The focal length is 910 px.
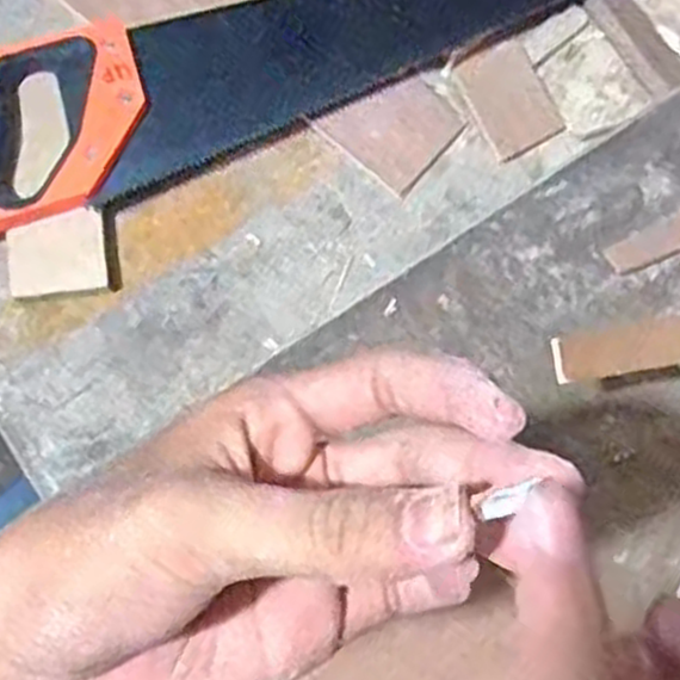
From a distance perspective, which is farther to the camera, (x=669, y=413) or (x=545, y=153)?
(x=545, y=153)

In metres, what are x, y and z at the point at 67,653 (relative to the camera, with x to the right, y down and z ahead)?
(-0.062, 0.071, 0.205)

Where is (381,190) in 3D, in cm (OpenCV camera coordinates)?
(2.8, -10.1, 61.7)

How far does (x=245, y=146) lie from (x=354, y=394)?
0.41 metres

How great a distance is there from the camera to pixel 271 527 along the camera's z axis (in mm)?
195

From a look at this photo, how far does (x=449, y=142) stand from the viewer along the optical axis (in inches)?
24.52

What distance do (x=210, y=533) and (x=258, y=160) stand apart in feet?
1.46

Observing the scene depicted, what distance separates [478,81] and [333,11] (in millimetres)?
109

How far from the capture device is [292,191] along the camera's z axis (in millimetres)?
613

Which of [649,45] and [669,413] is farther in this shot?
[649,45]

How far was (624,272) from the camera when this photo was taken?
0.56m

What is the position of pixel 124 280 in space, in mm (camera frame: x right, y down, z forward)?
(-142, -39, 599)

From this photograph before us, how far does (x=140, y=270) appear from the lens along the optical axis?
1.976 feet

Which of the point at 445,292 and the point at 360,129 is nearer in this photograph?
the point at 445,292

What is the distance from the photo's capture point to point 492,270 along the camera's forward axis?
55.5 centimetres

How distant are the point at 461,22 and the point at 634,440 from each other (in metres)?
0.30

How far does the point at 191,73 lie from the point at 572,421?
1.066 ft

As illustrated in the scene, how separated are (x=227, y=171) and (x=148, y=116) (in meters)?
0.06

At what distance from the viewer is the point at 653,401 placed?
0.55m

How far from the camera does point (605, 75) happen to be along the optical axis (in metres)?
0.64

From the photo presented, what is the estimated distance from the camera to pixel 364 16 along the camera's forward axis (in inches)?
24.11
